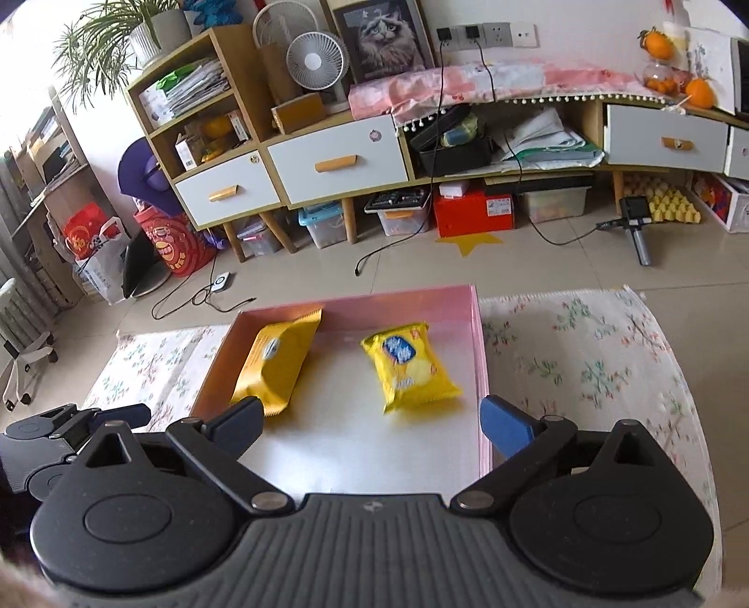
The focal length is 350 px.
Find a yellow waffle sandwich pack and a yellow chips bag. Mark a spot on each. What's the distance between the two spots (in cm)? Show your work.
Yellow waffle sandwich pack: pixel (276, 360), depth ≈ 30.5 cm
Yellow chips bag: pixel (407, 365), depth ≈ 28.4 cm
Offset across the image ≈ 11.5 cm
Depth offset = 30.5 - 28.4 = 2.1 cm
Distance = √(offset across the image² + depth offset²) = √(11.5² + 2.1²) = 11.7 cm
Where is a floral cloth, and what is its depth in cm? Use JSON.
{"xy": [585, 365], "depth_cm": 26.2}
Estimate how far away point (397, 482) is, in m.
0.241
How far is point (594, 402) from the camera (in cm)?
23.5
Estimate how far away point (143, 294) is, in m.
1.355
